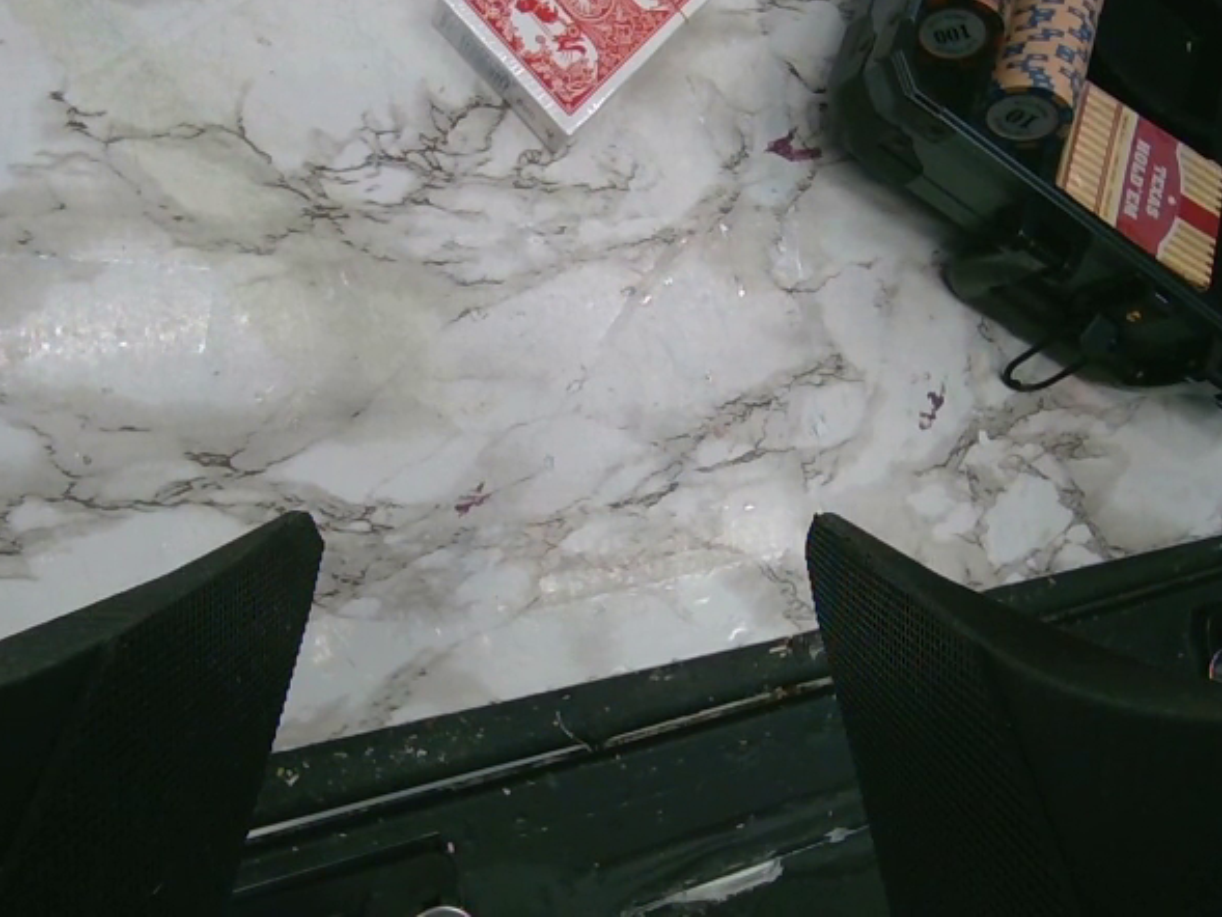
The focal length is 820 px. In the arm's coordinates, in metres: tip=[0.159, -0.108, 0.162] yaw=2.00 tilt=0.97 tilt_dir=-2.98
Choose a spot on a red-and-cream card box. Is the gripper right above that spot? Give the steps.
Red-and-cream card box: pixel (571, 5)
Going straight down, the gripper lands at: (428, 499)
Gap right in the image ≈ 0.046 m
Gap up in the image ≈ 0.179 m
Image right, in the arm's axes = (cos(yaw), sin(yaw)) = (cos(2.00), sin(2.00)) = (-0.416, 0.909)
Image up, in the arm's axes = (-sin(yaw), cos(yaw)) = (-0.909, -0.416)
Move = gap right × image right + gap up × image up = 0.046 × (-0.416, 0.909) + 0.179 × (-0.909, -0.416) = (-0.182, -0.033) m
New position = tip + move = (0.159, -0.108) + (-0.182, -0.033) = (-0.023, -0.141) m
Length of the move = √((-0.182)² + (-0.033)²) = 0.185 m
Lined up (within 0.02 m)? 0.185 ≥ 0.02, so no
